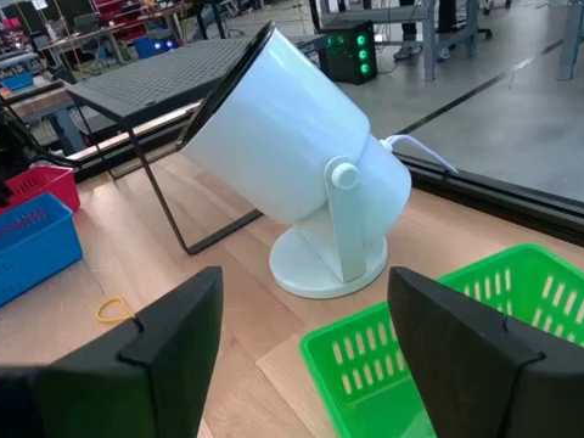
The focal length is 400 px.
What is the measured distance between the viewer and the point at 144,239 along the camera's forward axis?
45.3 centimetres

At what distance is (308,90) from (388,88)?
3050 millimetres

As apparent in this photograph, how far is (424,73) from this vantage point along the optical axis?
10.365 ft

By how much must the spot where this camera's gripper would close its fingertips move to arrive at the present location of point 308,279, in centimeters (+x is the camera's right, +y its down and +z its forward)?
(0.7, 3.1, 21.4)

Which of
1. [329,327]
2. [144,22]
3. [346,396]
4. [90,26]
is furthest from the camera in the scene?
[144,22]

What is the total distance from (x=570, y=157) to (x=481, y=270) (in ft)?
6.362

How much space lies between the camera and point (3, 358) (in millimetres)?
336

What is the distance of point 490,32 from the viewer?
3.449 m

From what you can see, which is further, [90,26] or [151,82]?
[90,26]

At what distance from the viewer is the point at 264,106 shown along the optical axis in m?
0.227

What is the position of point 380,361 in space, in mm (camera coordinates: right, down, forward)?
(51, 83, 232)

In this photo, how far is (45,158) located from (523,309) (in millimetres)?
701

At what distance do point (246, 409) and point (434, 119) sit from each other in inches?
95.82

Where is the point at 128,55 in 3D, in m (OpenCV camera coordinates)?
(-1.654, -1.652, 3.895)

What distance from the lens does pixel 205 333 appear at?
85 mm

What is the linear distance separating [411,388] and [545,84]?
2853mm

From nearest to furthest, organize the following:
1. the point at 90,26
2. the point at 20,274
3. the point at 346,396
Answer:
the point at 346,396
the point at 20,274
the point at 90,26

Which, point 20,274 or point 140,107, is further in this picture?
point 20,274

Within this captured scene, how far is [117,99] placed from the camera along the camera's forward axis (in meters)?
0.381

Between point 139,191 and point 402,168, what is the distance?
0.411 m

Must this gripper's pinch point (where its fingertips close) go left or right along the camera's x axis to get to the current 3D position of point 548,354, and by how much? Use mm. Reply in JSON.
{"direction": "right", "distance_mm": 34}

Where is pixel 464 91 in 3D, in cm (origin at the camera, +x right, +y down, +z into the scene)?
(114.6, -84.9, 267.8)

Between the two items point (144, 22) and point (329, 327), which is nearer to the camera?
point (329, 327)

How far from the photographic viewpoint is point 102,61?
379.5 cm

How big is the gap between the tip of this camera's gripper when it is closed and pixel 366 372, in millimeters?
149

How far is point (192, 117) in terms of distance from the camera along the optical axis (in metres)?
0.315

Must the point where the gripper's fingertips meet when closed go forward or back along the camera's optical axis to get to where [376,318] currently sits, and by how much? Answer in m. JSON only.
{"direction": "forward", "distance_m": 0.110}
